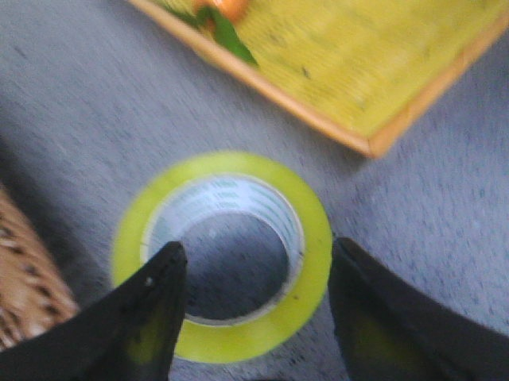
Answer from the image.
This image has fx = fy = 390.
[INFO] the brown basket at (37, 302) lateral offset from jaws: left 9.1 cm
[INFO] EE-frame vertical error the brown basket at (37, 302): down 3.8 cm
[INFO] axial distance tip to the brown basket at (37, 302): 4.2 cm
